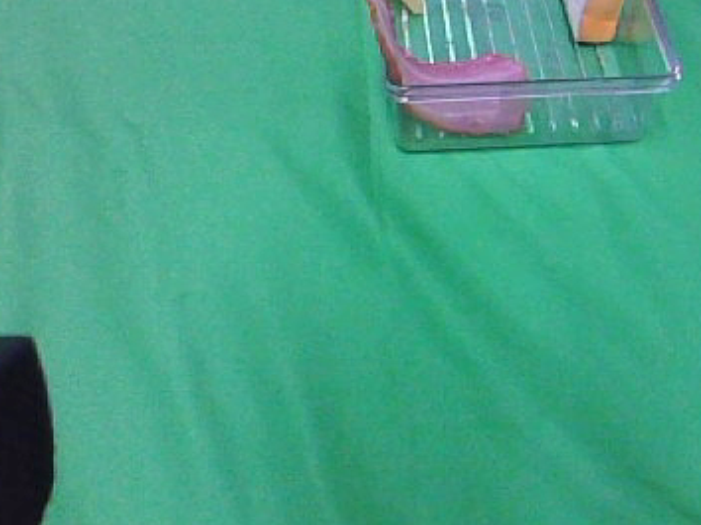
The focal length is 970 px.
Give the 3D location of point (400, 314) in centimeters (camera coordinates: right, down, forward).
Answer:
(2.1, 2.1, 40.8)

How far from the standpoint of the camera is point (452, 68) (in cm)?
43.9

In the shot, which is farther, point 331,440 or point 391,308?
point 391,308

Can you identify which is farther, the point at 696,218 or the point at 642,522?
the point at 696,218

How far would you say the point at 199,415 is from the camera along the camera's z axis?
387mm

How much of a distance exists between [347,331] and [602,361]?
0.10m

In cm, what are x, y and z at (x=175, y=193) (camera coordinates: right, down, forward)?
(-7.8, -3.1, 44.4)

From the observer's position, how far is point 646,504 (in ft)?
1.19

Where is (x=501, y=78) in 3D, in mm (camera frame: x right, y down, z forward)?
(70, -85, 443)

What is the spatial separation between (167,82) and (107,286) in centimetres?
11.6

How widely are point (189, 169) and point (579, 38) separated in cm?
20.7

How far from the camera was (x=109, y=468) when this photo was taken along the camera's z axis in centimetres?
37.7

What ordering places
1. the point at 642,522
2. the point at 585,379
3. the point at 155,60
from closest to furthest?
the point at 642,522 → the point at 585,379 → the point at 155,60

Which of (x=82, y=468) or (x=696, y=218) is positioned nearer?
(x=82, y=468)

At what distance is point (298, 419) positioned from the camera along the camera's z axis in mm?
384

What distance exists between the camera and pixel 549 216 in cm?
43.3

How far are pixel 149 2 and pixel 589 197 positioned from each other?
0.820 ft

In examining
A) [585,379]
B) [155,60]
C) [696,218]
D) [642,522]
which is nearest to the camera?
[642,522]

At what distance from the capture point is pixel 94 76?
48.3 cm

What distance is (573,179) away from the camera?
1.455 ft

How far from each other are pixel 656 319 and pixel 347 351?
12.8 cm

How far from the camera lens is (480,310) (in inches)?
16.05

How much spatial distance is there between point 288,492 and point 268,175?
0.14 metres
